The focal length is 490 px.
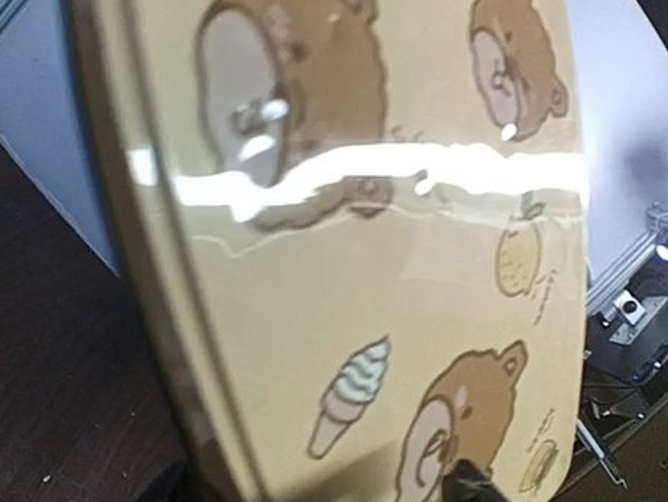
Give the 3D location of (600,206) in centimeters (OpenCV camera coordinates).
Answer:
(45.7, -7.3, 74.7)

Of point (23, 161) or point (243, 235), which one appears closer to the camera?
point (243, 235)

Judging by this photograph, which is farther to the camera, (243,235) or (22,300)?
(22,300)

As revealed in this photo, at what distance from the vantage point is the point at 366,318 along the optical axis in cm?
7.9

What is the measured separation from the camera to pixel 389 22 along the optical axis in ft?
0.238

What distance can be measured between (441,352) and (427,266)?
1.9 cm

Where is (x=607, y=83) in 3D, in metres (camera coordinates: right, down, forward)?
(0.458, -0.273, 0.690)

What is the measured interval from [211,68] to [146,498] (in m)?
0.071

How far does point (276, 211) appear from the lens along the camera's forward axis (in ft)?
0.213

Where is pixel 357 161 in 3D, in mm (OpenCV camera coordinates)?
(4, -14, 73)

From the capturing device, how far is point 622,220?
0.756m

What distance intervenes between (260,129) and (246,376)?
34mm

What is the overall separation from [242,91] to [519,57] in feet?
0.229

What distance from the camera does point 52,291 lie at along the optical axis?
51.6 cm

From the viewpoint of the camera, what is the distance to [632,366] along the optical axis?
0.654 meters

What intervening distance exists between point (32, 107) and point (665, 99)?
1.081m

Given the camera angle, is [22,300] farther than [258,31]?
Yes

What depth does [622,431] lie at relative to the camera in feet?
8.603

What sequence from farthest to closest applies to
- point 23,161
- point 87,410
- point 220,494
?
point 23,161 > point 87,410 > point 220,494

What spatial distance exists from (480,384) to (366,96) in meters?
0.070

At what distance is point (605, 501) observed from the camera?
230.5 cm

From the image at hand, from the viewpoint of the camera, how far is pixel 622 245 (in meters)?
0.768

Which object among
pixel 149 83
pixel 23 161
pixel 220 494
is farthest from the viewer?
pixel 23 161
